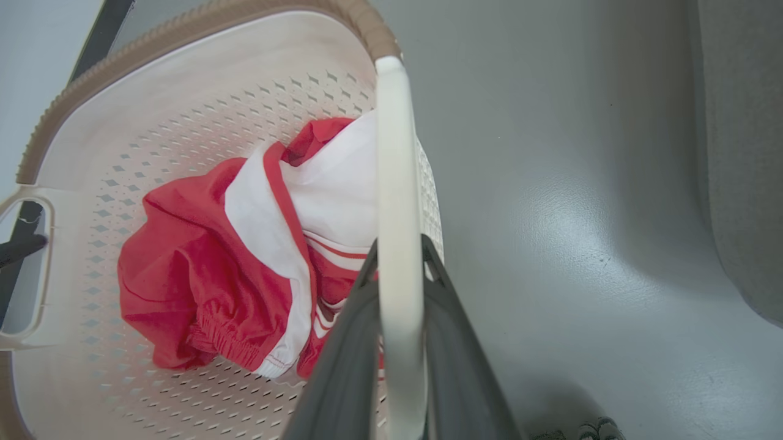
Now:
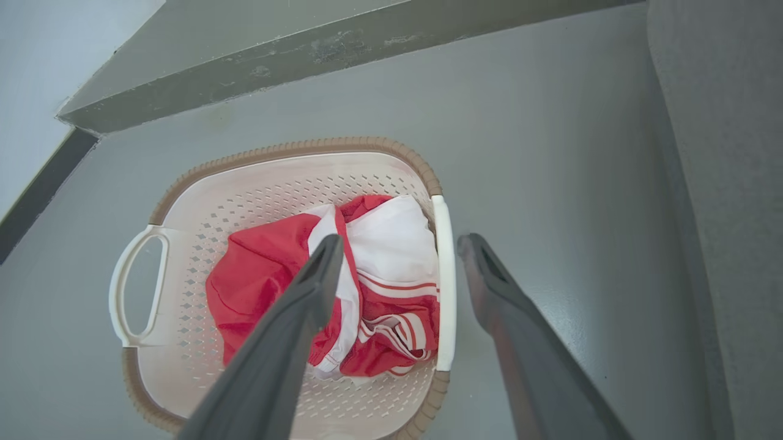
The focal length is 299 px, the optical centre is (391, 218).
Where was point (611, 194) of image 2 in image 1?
out of view
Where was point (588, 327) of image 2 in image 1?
[585, 64]
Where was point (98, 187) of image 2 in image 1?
hidden
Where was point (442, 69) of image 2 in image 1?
out of view
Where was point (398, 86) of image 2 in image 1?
out of view
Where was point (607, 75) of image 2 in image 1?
out of view
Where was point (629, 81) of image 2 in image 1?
out of view
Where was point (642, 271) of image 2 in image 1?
[633, 13]
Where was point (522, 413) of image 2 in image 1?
on the gripper
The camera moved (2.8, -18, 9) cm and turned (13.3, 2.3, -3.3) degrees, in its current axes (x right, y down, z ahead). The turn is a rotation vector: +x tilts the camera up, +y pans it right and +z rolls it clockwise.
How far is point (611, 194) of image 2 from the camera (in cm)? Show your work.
Same point in image 1: out of view, so can't triangulate
Estimated depth: about 29.8 cm
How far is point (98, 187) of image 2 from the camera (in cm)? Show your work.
Same point in image 1: hidden, so can't triangulate
Estimated depth: about 54.9 cm
